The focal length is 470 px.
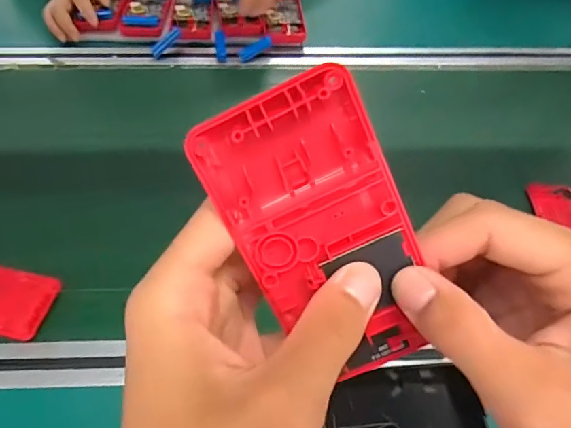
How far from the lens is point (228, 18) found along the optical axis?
0.700 metres

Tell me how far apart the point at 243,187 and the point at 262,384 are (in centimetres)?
6.8

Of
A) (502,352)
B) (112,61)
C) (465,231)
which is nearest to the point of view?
(502,352)

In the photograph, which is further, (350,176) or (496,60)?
(496,60)

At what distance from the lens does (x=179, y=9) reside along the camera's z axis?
71.5 cm

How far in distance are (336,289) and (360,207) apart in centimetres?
3.1

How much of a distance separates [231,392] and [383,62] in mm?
672

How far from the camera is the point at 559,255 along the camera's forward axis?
0.173 m

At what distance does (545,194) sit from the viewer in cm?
54.9

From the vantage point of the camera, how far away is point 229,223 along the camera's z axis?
0.562 feet

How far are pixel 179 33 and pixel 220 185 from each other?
0.575 metres

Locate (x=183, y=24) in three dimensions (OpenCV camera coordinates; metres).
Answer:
(-0.150, -0.280, 0.689)

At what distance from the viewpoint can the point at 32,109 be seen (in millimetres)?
808

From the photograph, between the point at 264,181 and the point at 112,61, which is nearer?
the point at 264,181

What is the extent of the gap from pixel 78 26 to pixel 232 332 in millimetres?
638

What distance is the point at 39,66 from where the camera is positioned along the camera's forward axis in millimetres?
649

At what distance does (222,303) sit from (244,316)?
0.92 inches

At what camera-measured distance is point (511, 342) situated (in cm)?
16.4

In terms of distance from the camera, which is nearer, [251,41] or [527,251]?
[527,251]

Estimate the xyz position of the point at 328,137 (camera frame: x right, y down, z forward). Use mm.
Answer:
(15, -27, 169)

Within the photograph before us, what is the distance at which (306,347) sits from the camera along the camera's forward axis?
6.13 inches

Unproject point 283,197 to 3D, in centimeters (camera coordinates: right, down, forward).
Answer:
(-0.1, -0.6, 17.3)

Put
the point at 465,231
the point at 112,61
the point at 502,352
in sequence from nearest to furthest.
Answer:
the point at 502,352 → the point at 465,231 → the point at 112,61
